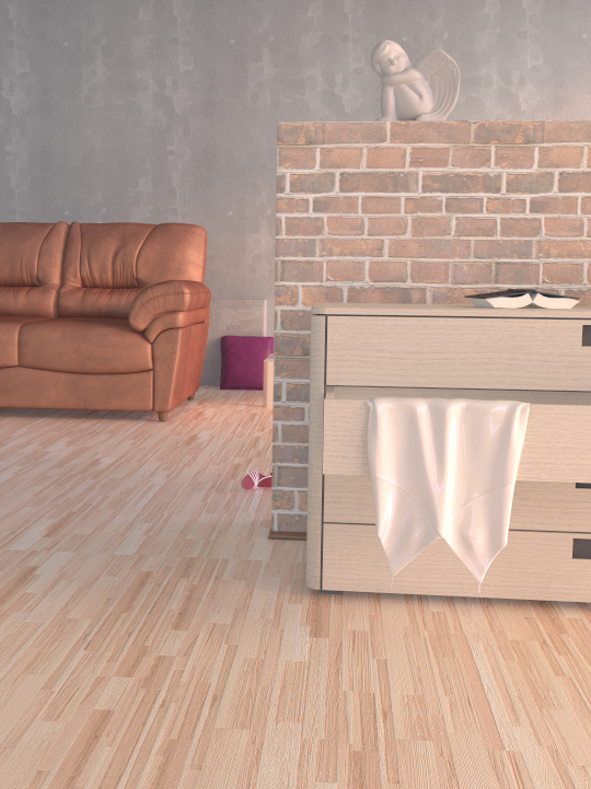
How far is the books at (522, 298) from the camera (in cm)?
211.0
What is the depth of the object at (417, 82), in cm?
245.5
